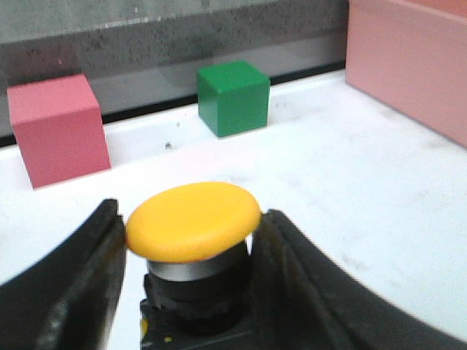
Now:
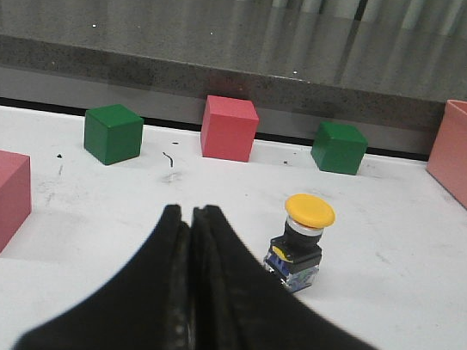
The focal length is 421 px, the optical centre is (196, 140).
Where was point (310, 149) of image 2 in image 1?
[196, 110]
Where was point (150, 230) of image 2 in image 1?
out of view
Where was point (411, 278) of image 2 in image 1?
[408, 283]
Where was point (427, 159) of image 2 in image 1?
[343, 67]
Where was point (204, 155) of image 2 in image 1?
[35, 185]
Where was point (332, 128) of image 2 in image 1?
[215, 75]
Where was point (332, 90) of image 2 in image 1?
[196, 18]
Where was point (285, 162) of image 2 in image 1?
[168, 146]
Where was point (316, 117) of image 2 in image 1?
[188, 64]
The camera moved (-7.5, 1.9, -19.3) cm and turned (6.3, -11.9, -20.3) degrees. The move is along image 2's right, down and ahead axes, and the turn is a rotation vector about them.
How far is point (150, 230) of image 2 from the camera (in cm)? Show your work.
In image 1: out of view, so can't triangulate
Estimated depth: about 38.7 cm
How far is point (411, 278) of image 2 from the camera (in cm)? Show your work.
In image 1: (408, 283)
Lens distortion: small
Corrected for the turn = (408, 283) rotated by (-6.3, 11.9, 20.3) degrees = (459, 455)
Shift in y = 455 - 278 = 177 px
Pixels from centre = 455 - 140 = 315 px
Depth = (focal length * move down - pixels from centre * move ahead) / shift = (421 * 1.9 - 315 * (-19.3)) / 177 = (799.9 - (-6079.5)) / 177 = 6879.4 / 177 = 38.9 cm
